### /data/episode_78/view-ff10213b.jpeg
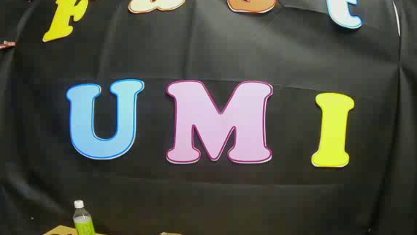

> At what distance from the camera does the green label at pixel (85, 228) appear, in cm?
61.1 cm
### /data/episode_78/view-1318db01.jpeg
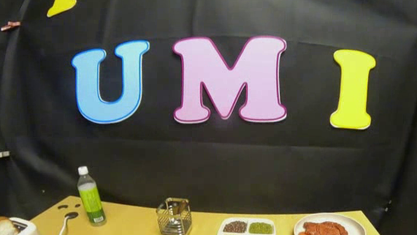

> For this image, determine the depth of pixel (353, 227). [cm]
51.2 cm
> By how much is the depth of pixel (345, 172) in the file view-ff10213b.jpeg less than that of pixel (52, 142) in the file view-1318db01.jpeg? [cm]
12.3 cm
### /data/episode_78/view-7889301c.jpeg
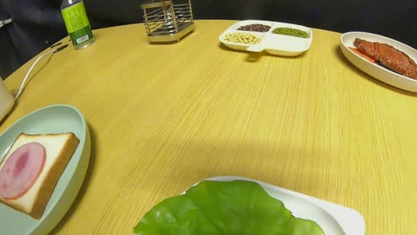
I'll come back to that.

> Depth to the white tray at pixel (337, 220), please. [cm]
13.7 cm
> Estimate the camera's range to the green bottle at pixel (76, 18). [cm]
51.6 cm
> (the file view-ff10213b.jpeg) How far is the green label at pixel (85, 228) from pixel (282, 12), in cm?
112.7 cm
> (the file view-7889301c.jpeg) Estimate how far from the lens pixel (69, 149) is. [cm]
22.8 cm
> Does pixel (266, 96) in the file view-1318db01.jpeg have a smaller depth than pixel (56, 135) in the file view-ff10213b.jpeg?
yes
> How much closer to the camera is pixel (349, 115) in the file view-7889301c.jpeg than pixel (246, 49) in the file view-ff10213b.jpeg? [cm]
59.8 cm
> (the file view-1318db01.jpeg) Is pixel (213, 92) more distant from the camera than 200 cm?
no
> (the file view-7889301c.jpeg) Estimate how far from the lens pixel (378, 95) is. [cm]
26.8 cm
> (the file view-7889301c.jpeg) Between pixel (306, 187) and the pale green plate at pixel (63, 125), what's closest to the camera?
pixel (306, 187)
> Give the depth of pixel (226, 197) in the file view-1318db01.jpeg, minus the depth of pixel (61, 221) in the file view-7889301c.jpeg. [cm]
62.7 cm
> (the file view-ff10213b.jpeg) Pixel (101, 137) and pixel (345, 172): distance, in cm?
95.2 cm
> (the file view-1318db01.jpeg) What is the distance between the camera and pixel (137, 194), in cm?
85.6 cm
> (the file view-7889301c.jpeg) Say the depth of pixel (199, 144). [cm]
23.4 cm
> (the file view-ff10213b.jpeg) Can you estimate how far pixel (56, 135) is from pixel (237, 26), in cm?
87.6 cm
